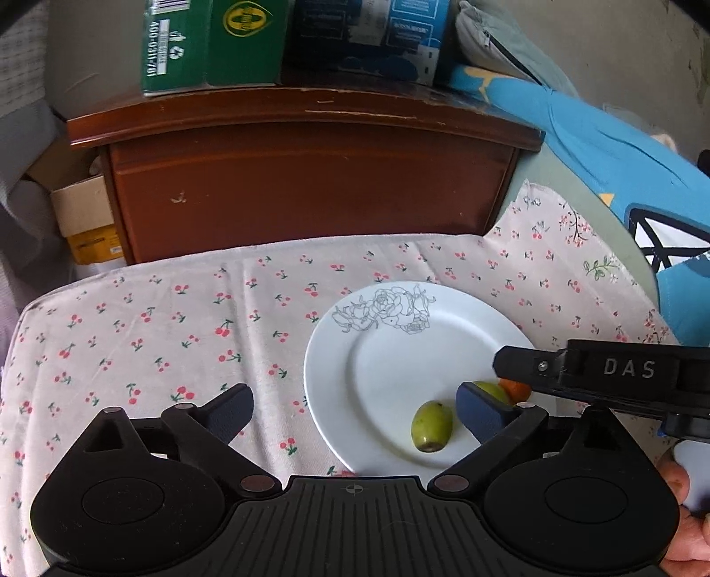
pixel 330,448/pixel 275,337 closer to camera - pixel 330,448
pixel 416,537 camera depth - 4.5cm
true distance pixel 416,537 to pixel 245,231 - 31.2cm
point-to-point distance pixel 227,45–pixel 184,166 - 11.1cm
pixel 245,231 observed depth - 30.9cm
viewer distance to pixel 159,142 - 21.3cm
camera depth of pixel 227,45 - 17.2cm
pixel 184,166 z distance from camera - 23.8cm
